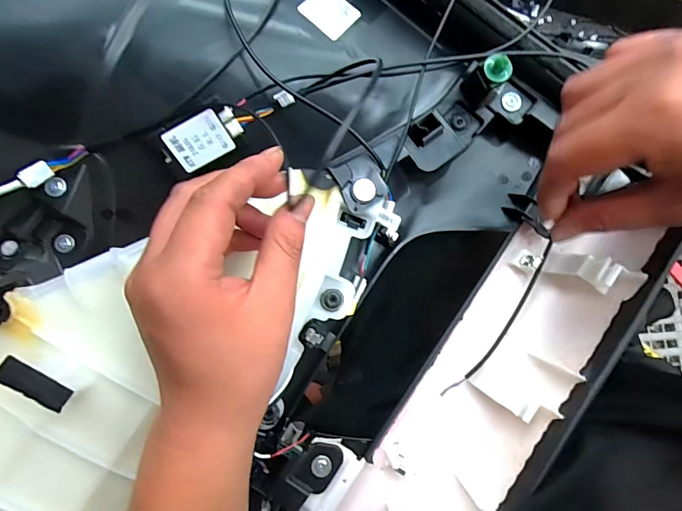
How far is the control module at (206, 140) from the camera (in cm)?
27.8
